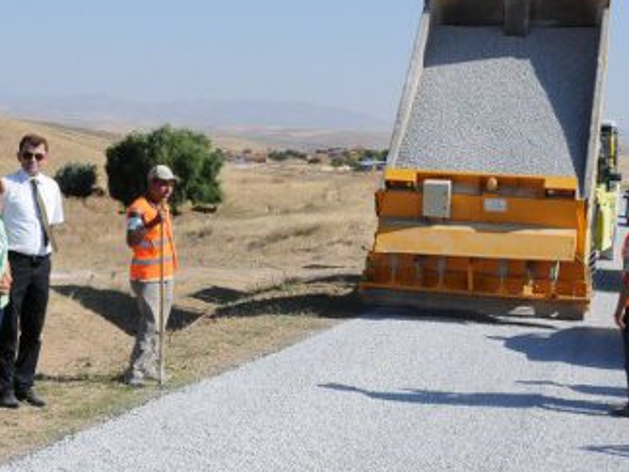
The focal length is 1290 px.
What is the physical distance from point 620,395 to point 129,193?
129 feet

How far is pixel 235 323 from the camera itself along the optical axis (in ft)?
47.4

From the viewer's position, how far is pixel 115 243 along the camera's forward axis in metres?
35.1

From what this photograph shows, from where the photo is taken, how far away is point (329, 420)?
28.8 feet

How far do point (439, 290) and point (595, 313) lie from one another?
259 centimetres

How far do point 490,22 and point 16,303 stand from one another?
30.6 ft

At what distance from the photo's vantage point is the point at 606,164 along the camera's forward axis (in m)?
19.8

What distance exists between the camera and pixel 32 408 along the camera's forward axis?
356 inches

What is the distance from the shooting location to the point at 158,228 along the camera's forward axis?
995cm

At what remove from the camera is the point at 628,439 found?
861 centimetres

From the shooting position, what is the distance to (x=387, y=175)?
14574 mm

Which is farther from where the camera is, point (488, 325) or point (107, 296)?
point (107, 296)

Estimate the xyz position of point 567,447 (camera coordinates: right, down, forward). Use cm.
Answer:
(159, 134, 826)

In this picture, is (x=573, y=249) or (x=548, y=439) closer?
(x=548, y=439)

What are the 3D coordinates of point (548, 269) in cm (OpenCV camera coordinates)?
(254, 36, 1431)

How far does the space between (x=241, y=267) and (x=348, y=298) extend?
36.1 ft

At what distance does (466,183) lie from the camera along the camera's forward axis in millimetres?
14523

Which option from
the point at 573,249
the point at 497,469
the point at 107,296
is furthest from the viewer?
the point at 107,296

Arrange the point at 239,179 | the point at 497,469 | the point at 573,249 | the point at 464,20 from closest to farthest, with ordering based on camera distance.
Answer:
1. the point at 497,469
2. the point at 573,249
3. the point at 464,20
4. the point at 239,179

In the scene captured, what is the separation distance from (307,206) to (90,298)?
89.7 ft

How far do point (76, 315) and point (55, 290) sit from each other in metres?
2.03

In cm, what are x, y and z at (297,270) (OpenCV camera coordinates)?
(-33, 69, 2556)

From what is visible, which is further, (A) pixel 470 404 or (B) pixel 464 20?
(B) pixel 464 20
